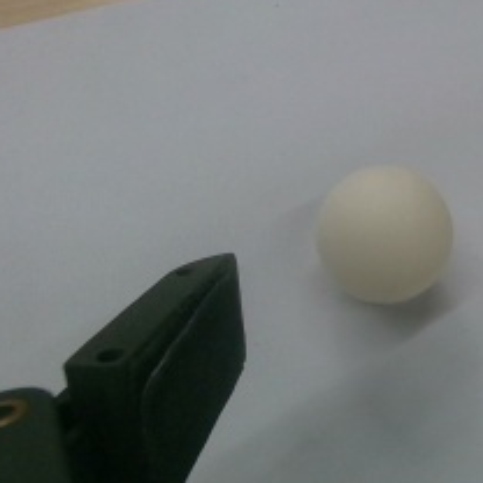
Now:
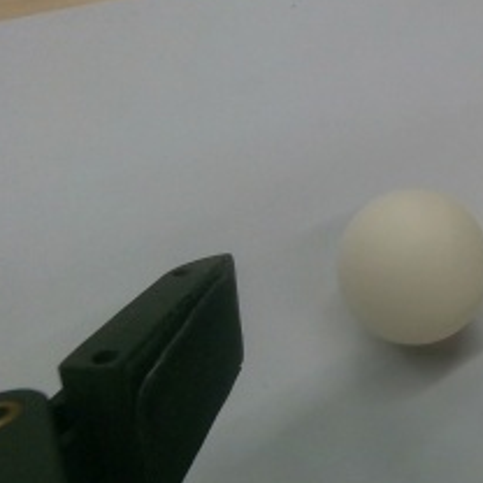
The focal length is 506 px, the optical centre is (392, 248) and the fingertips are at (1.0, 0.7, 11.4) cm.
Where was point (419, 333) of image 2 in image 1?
[387, 291]
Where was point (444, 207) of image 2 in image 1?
[409, 179]
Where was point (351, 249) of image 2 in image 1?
[327, 221]
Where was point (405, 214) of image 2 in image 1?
[375, 186]
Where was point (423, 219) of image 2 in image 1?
[391, 189]
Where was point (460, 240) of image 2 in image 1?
[424, 207]
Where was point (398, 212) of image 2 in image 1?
[368, 185]
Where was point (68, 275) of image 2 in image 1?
[75, 257]
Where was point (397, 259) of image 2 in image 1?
[366, 226]
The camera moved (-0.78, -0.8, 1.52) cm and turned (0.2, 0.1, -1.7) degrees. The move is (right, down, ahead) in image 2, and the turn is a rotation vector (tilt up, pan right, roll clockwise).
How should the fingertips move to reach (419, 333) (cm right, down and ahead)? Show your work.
Same point in image 1: (387, 291)
Lens distortion: small
With the camera's turn undone = (387, 291) rotated by (-0.2, -0.1, 1.7) degrees = (385, 293)
Shift in y = 293 - 333 = -40 px
Pixels from centre = 293 - 248 = 45 px
Depth = (focal length · move down - pixels from centre · move ahead) / shift = (506 · (-0.8) - 45 · 1.52) / (-40) = (-404.8 - 68.4) / (-40) = -473.2 / (-40) = 11.8 cm
Right of the camera = (x - centre x) · depth / focal length = (419 - 392) · 11.8 / 506 = 0.6 cm
Down from the camera = (y - centre y) · depth / focal length = (333 - 248) · 11.8 / 506 = 2.0 cm
Offset = (right, down, depth) - fingertips = (0.6, 2.0, 11.8) - (1.0, 0.7, 11.4) = (-0.4, 1.3, 0.4) cm
Would the fingertips close on that exact spot? maybe
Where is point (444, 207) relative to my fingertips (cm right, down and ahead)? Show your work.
Same point in image 1: (409, 179)
Lens distortion: small
With the camera's turn undone = (409, 179) rotated by (-0.2, -0.1, 1.7) degrees = (410, 181)
Shift in x = 410 - 444 = -34 px
Pixels from centre = 410 - 392 = 18 px
Depth = (focal length · move right - pixels from centre · move ahead) / shift = (506 · (-0.78) - 18 · 1.52) / (-34) = (-394.68 - 27.36) / (-34) = -422.04 / (-34) = 12.4 cm
Right of the camera = (x - centre x) · depth / focal length = (444 - 392) · 12.4 / 506 = 1.3 cm
Down from the camera = (y - centre y) · depth / focal length = (207 - 248) · 12.4 / 506 = -1.0 cm
Offset = (right, down, depth) - fingertips = (1.3, -1.0, 12.4) - (1.0, 0.7, 11.4) = (0.3, -1.7, 1.0) cm
Would the fingertips close on that exact spot? no
